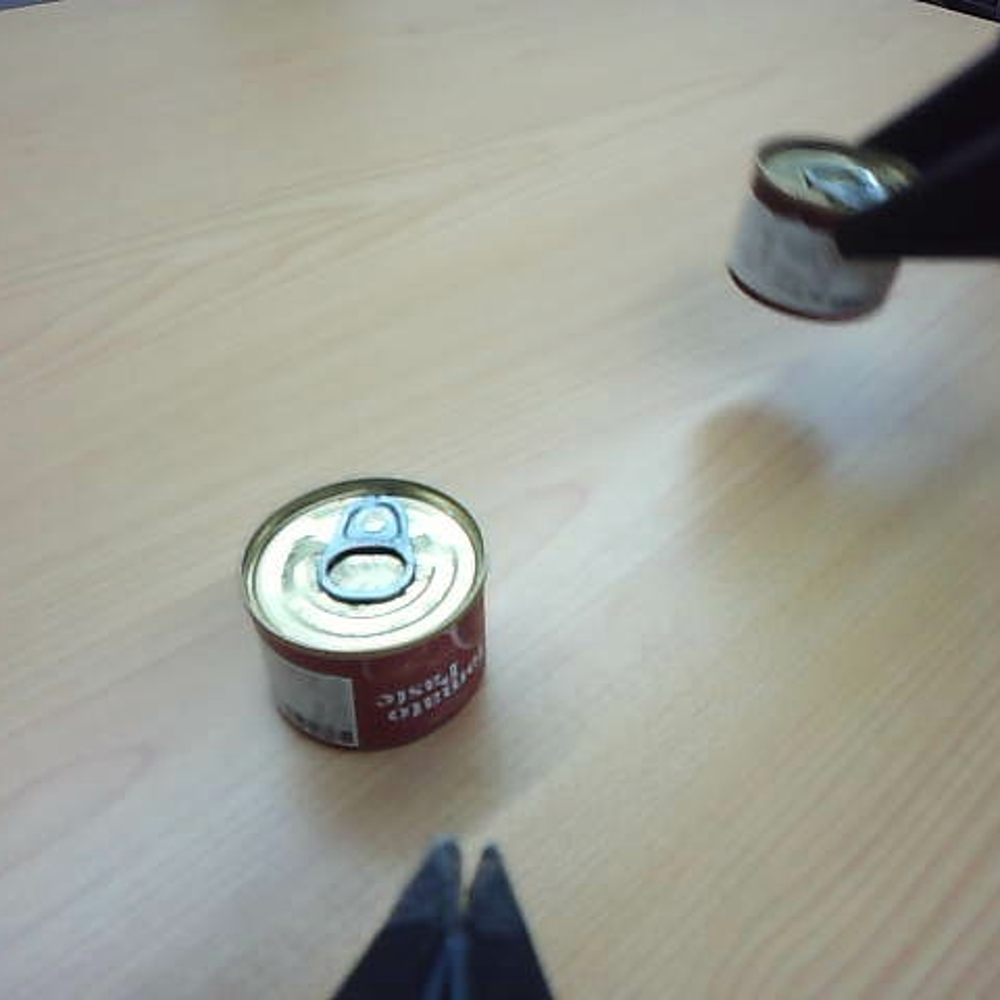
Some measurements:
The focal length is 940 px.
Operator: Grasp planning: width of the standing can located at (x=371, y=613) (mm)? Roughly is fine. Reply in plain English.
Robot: Just about 51 mm.
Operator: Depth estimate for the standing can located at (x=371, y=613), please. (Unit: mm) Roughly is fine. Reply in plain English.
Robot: Its depth is about 203 mm.
